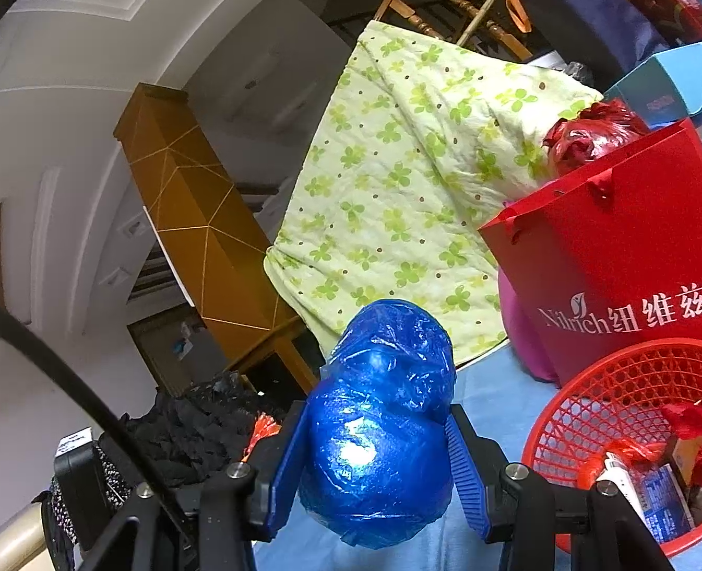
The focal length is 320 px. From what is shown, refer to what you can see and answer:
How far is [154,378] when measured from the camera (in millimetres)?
3696

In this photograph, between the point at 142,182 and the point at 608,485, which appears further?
the point at 142,182

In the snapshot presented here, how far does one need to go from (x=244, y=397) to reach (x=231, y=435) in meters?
0.43

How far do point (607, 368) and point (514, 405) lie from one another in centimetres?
31.3

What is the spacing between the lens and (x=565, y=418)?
0.26m

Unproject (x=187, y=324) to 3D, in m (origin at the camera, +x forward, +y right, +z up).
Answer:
(4.417, -2.516, -0.526)

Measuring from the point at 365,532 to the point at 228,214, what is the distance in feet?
5.40

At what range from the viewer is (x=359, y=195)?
1290 millimetres

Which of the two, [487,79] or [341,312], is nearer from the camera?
[487,79]

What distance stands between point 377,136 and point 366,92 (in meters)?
0.23

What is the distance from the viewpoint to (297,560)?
1.430 ft

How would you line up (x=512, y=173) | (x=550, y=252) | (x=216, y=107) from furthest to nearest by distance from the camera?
(x=216, y=107), (x=512, y=173), (x=550, y=252)

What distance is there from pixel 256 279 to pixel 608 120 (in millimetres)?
1413

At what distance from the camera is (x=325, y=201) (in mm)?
1371

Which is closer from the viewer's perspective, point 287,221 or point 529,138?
point 529,138

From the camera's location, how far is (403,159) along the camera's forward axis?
1.18 metres

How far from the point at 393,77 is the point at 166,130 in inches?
50.42

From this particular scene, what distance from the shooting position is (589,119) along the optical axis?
357 millimetres

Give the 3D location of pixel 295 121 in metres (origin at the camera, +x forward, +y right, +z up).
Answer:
(3.366, -0.666, 1.931)

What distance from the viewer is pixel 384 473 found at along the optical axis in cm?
8.7

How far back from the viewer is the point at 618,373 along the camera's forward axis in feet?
0.81

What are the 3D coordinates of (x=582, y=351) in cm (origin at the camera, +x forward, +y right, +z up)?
(34.0, 30.9, -8.0)

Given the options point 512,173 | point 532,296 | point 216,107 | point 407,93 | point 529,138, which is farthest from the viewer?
point 216,107
